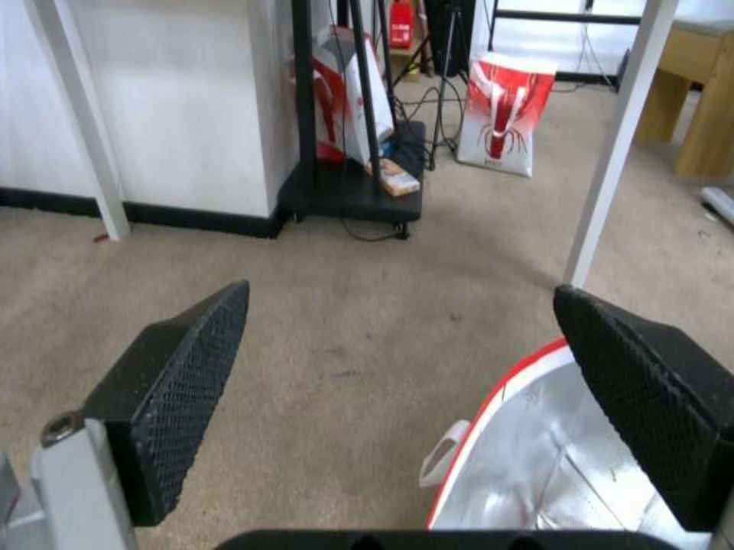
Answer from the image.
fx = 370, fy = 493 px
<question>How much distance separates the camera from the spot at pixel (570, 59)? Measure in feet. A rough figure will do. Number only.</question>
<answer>8</answer>
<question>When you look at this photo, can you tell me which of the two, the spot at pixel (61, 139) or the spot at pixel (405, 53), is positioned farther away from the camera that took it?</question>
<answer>spot at pixel (405, 53)</answer>
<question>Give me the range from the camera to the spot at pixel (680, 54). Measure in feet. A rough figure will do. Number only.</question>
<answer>5</answer>
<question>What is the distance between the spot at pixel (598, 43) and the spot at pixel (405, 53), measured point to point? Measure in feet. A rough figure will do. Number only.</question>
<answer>4</answer>
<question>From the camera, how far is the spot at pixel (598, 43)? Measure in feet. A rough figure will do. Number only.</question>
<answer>8</answer>
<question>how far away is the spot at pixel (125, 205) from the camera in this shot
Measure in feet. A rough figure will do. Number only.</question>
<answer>3</answer>
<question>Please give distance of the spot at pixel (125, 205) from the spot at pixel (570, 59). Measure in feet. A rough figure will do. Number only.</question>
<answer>9</answer>
